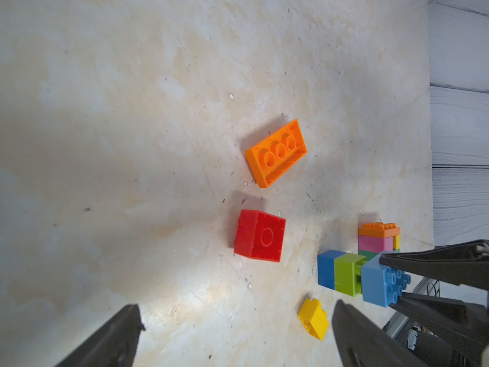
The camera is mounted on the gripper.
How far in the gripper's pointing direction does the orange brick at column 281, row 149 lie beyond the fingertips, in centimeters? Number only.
11.2
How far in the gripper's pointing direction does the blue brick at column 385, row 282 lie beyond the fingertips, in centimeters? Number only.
6.7
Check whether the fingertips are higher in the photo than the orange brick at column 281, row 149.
no
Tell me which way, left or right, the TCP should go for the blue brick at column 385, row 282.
right
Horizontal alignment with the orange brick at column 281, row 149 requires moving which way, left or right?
right
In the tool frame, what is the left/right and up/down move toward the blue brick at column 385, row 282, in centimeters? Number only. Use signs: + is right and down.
[13.5, 5.8]
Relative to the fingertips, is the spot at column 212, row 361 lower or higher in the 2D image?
lower
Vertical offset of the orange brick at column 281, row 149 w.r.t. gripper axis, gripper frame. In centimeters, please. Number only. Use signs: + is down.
-4.0
